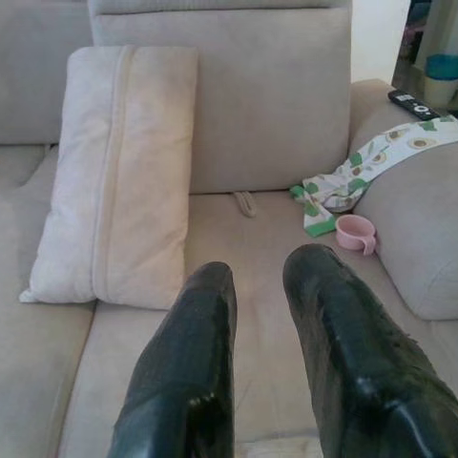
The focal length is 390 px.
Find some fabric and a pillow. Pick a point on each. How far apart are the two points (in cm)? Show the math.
Fabric: at (335, 193), depth ~ 86.5 cm
Pillow: at (116, 221), depth ~ 63.5 cm
Gap in the image plane ~ 43.3 cm
Depth gap = 86.5 - 63.5 = 23.0 cm
Distance = sqrt(gap in the image plane**2 + depth gap**2) = sqrt(43.3**2 + 23.0**2) = 49.0 cm
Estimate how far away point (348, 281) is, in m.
0.08
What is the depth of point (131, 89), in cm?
71.3
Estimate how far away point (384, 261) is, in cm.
74.0
